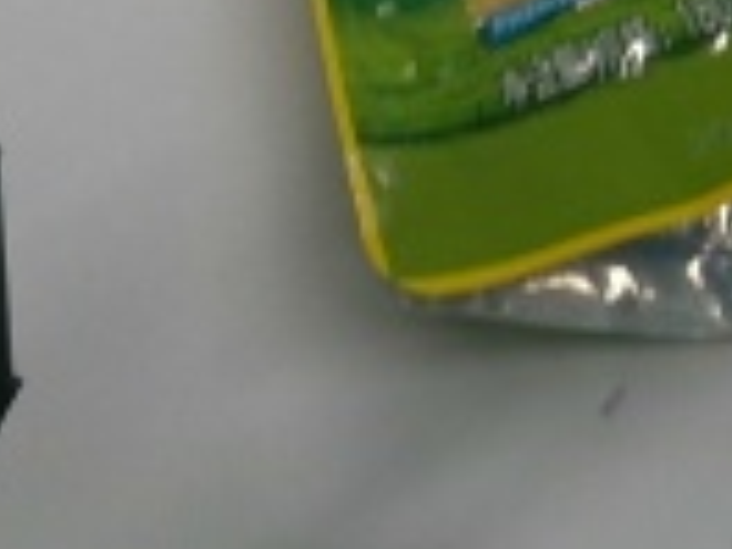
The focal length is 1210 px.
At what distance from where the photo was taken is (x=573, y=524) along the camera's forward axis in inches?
5.94

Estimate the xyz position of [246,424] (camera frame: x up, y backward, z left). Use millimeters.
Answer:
(-18, -152, 15)

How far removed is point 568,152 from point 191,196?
0.053 metres

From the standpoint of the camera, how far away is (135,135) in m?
0.168

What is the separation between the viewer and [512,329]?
16.1cm

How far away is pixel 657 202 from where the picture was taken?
13.4 cm

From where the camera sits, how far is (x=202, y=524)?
0.479ft

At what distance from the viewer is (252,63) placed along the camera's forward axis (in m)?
0.176

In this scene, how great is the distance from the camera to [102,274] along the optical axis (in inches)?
6.24

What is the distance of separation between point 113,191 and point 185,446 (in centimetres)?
3.8

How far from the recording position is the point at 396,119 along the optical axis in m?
0.149

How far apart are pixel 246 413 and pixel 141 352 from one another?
0.62 inches

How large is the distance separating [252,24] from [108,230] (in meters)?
0.040

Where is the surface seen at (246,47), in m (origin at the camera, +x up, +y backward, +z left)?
(0.034, -0.177, 0.018)

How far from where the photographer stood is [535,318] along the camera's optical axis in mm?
159

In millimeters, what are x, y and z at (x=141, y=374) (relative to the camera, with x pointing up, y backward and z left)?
(-12, -153, 29)

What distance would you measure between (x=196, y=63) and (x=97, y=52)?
0.015 meters
